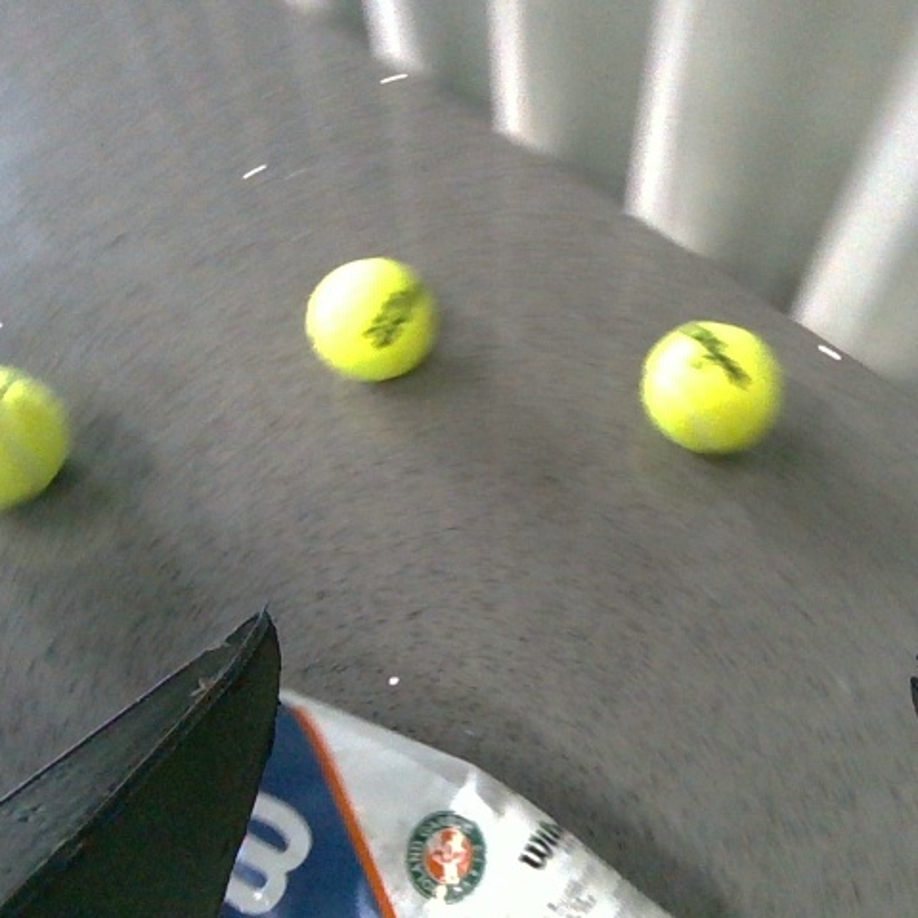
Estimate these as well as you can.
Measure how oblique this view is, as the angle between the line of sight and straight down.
around 35°

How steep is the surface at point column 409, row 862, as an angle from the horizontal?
around 8°

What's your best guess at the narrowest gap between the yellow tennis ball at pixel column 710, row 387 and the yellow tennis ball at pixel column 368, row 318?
around 122 mm

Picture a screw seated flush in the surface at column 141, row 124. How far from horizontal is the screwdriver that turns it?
around 90°

